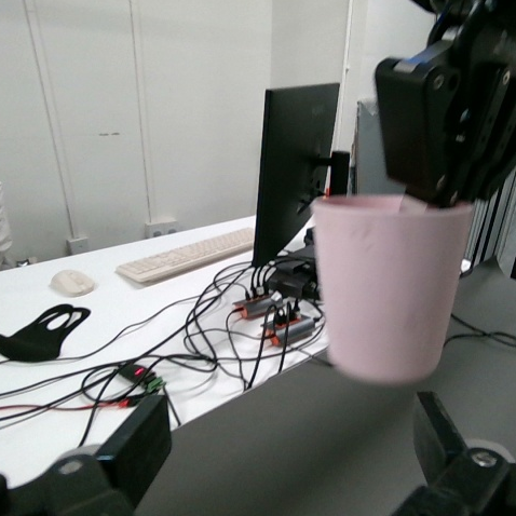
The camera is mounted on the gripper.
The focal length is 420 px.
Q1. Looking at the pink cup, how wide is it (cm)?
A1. 7.8 cm

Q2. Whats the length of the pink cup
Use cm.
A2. 12.4 cm

